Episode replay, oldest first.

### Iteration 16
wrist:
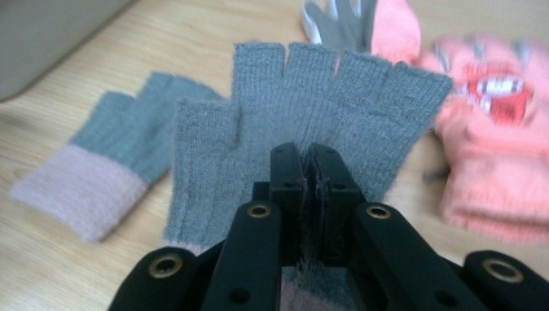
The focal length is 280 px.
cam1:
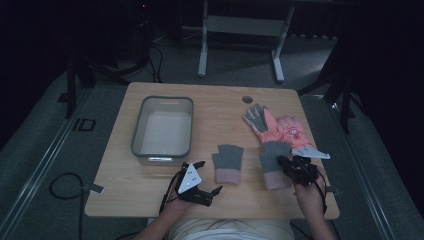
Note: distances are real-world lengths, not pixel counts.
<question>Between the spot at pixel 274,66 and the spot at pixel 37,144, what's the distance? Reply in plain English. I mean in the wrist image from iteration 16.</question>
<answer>Straight line: 9.4 inches.</answer>
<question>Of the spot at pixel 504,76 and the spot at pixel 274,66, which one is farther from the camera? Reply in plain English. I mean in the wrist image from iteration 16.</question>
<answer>I'd go with the spot at pixel 504,76.</answer>

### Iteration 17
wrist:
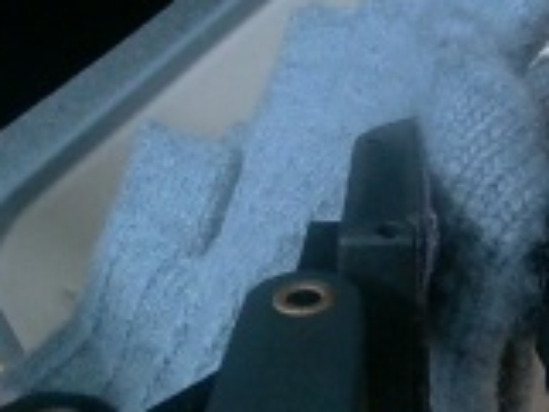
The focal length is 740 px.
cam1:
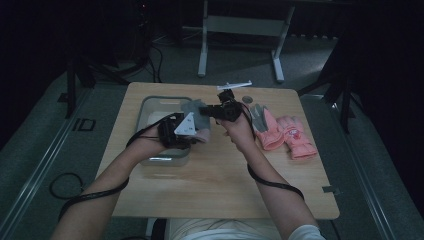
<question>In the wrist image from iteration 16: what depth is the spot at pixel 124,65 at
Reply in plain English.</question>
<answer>It's roughly 11.6 inches from the lens.</answer>
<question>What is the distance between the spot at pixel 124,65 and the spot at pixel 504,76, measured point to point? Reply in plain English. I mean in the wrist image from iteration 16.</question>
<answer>They're about 13.4 inches apart.</answer>

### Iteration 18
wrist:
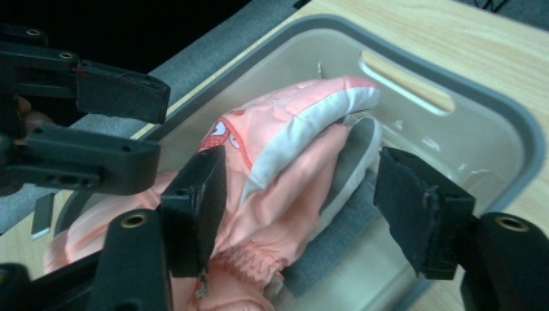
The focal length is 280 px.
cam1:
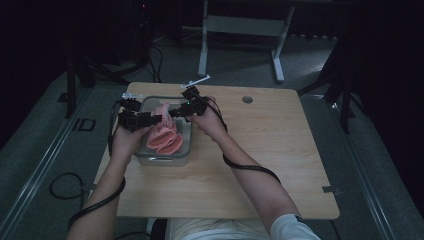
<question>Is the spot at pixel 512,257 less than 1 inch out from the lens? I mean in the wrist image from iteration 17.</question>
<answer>no</answer>
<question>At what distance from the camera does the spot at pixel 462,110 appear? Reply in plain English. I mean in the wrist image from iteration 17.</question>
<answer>Maybe 3.8 inches.</answer>
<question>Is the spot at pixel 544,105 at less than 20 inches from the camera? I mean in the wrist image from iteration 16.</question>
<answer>yes</answer>
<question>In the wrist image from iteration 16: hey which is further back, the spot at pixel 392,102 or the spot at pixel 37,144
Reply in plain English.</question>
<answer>It would be the spot at pixel 37,144.</answer>
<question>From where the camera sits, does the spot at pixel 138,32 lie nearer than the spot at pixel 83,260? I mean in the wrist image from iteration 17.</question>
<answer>no</answer>
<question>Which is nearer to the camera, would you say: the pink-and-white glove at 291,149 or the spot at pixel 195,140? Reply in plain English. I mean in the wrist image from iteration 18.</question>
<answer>The pink-and-white glove at 291,149 is nearer.</answer>
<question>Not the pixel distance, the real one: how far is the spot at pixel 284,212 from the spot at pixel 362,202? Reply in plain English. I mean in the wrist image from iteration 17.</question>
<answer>Somewhere around 1.4 inches.</answer>
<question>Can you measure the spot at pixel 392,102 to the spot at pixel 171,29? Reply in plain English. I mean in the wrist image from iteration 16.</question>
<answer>Straight line: 12.1 inches.</answer>
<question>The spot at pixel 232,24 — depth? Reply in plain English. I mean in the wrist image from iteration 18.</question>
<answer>It's 47.7 inches away.</answer>
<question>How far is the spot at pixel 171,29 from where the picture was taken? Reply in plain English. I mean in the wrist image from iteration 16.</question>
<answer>Approximately 12.9 inches.</answer>
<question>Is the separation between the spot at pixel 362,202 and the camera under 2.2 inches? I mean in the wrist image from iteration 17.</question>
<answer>no</answer>
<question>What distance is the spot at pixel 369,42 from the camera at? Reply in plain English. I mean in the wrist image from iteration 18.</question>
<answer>The depth is 8.2 inches.</answer>
